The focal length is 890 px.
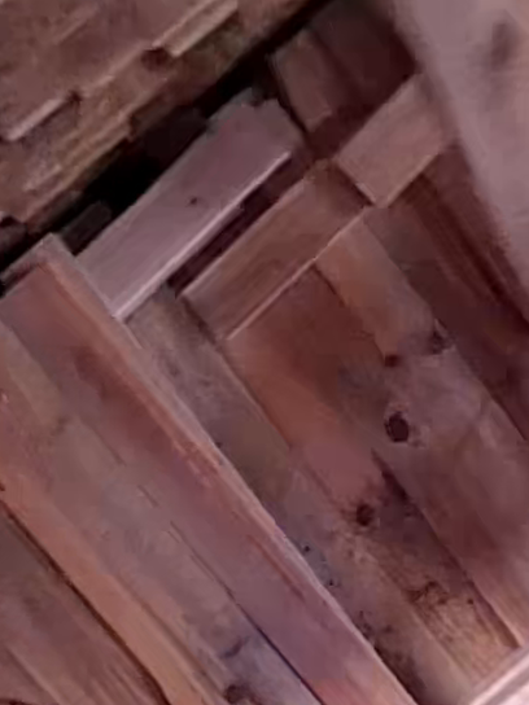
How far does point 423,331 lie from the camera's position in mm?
578

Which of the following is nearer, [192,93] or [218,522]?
[218,522]

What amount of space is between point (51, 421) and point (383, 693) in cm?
25.0

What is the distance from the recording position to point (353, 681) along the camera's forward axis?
0.506 m

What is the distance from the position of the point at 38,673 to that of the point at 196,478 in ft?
0.480

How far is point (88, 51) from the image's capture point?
0.426 meters

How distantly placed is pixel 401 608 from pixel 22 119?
37.1 cm

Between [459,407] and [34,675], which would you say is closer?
[34,675]

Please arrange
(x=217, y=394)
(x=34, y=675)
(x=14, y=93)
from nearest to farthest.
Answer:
(x=14, y=93) < (x=34, y=675) < (x=217, y=394)

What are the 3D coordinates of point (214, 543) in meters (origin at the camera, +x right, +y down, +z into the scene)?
(-0.029, 0.112, 0.510)

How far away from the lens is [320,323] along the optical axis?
22.65 inches

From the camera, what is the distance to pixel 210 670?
501mm

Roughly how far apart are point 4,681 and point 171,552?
122mm

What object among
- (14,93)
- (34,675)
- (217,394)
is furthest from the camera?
(217,394)

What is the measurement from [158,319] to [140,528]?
136 millimetres

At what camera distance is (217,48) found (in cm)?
56.7

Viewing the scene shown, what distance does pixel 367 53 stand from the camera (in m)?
0.588

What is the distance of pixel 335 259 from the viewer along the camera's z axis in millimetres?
572

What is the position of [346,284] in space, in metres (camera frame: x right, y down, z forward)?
(0.052, -0.042, 0.574)

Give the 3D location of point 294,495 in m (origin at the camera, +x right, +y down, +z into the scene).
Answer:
(0.020, 0.094, 0.574)

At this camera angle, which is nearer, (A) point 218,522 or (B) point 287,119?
(A) point 218,522

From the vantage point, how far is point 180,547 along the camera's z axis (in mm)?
508

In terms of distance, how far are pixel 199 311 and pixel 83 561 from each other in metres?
0.170
